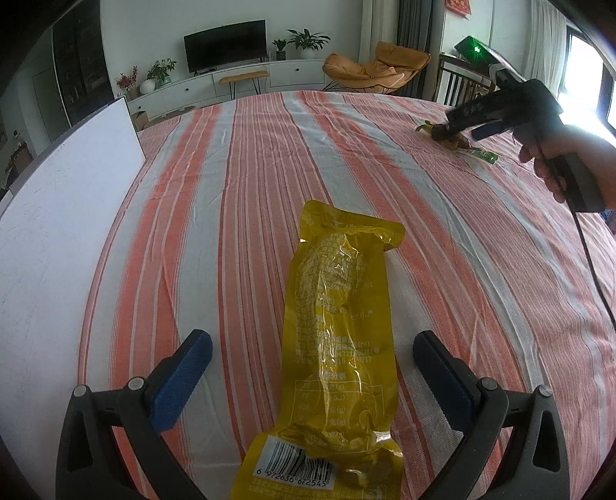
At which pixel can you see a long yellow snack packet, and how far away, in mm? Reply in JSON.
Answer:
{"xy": [335, 334], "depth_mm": 108}

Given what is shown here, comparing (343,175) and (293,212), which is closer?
(293,212)

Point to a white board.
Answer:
(57, 215)

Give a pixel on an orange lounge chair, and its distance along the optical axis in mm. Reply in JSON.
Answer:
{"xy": [377, 65], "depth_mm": 1391}

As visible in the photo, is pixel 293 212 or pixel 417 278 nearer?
pixel 417 278

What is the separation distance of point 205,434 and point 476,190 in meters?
0.31

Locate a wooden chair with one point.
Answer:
[462,80]

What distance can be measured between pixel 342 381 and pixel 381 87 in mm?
1960

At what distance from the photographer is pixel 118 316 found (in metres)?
0.12

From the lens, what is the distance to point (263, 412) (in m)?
0.10

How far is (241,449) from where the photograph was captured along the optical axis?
0.08 meters

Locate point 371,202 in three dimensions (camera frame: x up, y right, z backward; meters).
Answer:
(0.050, 0.049, -0.183)

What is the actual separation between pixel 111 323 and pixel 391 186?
253mm

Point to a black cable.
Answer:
(593,269)

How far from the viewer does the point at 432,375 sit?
8.5cm

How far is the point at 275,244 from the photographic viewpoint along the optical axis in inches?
6.20

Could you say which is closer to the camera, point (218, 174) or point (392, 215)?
point (392, 215)

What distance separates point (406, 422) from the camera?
9.1 cm

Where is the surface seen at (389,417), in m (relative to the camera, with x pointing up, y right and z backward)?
(-0.073, 0.037, -0.091)

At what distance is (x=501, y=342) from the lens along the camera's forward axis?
111 millimetres

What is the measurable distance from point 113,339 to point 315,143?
269 millimetres

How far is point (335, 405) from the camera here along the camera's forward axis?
0.08 meters

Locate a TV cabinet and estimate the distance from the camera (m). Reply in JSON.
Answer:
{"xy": [287, 74], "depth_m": 1.982}
